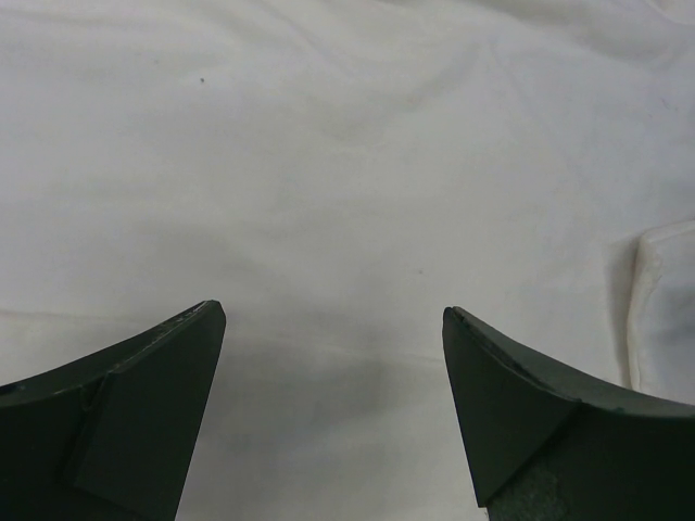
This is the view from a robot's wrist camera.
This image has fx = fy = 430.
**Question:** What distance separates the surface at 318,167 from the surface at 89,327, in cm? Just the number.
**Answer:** 11.4

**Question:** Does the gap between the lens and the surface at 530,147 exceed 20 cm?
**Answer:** Yep.

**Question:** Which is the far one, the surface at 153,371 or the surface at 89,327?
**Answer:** surface at 89,327

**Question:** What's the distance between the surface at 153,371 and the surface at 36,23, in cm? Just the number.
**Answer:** 15.1

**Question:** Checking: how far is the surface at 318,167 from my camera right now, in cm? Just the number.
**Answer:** 19.8

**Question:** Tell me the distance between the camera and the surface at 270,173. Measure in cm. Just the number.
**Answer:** 18.9

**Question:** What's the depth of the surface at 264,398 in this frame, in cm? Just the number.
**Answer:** 17.7

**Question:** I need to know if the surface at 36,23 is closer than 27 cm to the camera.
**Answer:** Yep.

